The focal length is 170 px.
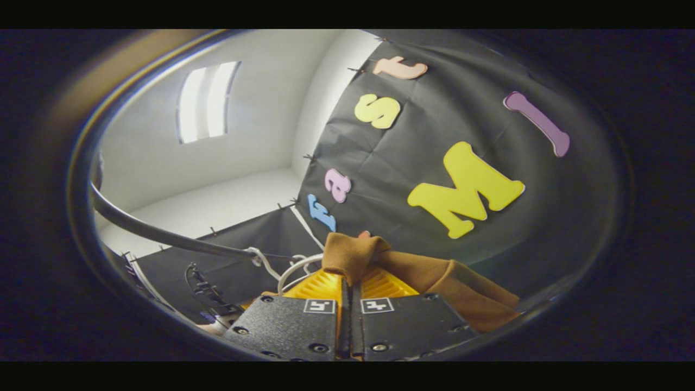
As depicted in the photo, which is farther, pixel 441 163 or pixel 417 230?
pixel 417 230

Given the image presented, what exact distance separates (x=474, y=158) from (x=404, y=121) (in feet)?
0.921

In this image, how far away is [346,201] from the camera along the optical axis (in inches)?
33.73

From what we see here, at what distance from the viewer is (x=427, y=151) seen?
45.6 centimetres

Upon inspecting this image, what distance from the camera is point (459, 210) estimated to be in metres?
0.452

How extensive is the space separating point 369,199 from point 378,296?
2.180 feet

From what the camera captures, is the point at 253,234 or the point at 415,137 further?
the point at 253,234

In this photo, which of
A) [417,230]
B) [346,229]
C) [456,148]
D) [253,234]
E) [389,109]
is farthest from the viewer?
[253,234]

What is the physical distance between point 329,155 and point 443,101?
0.649 metres

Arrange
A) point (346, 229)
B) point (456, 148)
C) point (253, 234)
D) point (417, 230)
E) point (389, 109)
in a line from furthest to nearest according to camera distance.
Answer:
point (253, 234), point (346, 229), point (417, 230), point (389, 109), point (456, 148)

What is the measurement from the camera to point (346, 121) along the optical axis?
2.146 ft

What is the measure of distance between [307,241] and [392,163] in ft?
2.495

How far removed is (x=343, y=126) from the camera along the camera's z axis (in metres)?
0.674

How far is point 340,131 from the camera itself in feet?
2.293

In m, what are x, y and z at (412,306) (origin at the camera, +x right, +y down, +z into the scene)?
(0.032, 0.055, 0.062)

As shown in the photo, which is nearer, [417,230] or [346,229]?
[417,230]

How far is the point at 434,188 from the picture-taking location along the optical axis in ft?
1.619

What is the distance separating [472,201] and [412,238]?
0.324m

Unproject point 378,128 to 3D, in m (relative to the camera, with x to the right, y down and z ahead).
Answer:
(0.118, -0.354, 0.559)

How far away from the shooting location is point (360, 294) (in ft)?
0.284

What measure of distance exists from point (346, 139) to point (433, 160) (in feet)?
1.359

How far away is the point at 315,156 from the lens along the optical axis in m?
0.916

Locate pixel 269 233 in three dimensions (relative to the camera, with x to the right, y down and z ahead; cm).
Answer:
(-65.2, 23.7, 124.3)
